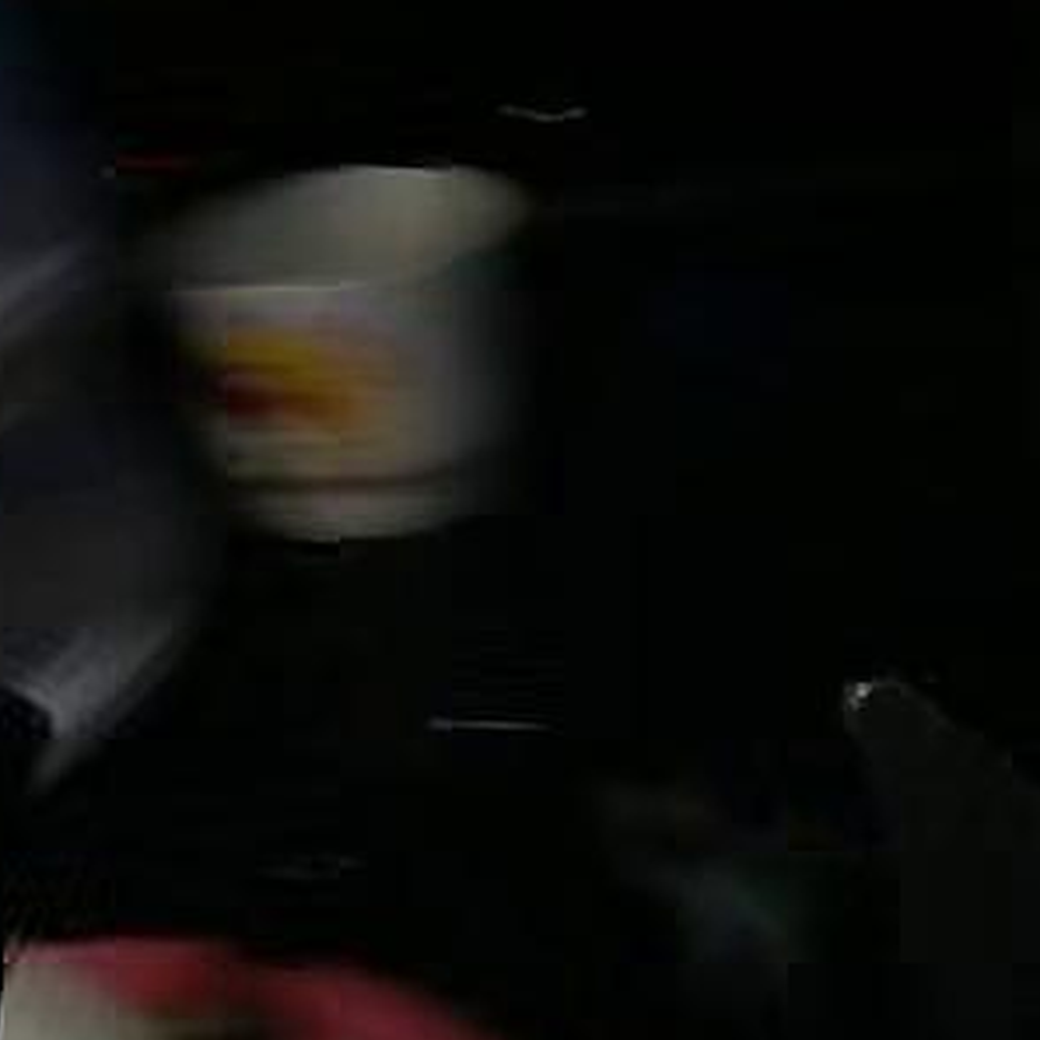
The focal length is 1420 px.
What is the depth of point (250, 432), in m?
0.397
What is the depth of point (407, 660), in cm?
35.1
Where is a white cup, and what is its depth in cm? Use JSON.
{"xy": [344, 302], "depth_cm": 36.1}
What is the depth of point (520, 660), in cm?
34.3
